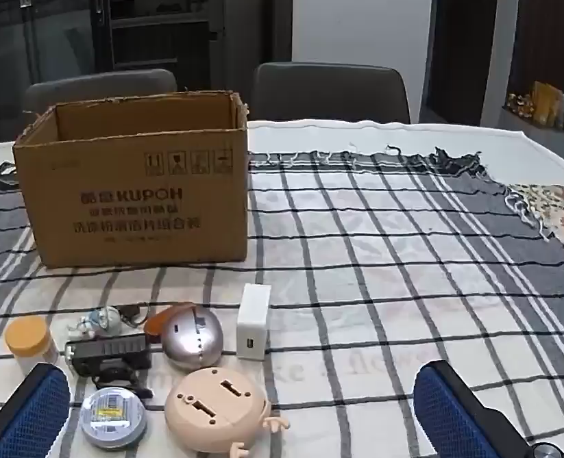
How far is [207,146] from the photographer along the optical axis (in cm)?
37.0

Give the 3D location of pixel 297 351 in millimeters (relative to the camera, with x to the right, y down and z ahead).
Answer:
(15, 104, 350)

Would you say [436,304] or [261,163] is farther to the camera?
[261,163]

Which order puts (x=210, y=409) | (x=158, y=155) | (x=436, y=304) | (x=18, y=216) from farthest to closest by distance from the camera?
1. (x=18, y=216)
2. (x=436, y=304)
3. (x=158, y=155)
4. (x=210, y=409)

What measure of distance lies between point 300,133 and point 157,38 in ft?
9.665

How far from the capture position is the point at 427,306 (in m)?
0.404

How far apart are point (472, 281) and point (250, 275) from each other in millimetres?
248

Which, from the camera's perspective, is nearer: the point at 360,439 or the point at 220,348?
the point at 360,439

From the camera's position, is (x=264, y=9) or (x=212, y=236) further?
(x=264, y=9)

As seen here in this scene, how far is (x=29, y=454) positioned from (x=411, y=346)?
0.340 meters

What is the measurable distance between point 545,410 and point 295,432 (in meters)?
0.222

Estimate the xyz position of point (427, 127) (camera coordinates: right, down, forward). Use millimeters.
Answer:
(328, -227, 891)

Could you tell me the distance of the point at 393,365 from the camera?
339mm

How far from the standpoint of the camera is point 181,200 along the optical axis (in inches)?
15.57

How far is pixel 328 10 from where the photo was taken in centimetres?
148.6

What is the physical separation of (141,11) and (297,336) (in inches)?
139.52

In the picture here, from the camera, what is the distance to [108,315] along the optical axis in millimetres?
337

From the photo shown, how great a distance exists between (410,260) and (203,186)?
0.245 metres

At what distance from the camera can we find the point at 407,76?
1680mm

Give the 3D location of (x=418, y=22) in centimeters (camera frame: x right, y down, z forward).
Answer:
(58.5, -85.8, 155.4)

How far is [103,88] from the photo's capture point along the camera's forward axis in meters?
0.805

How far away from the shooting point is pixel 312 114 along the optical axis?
0.910m

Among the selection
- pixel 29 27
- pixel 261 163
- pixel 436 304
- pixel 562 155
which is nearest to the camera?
pixel 436 304
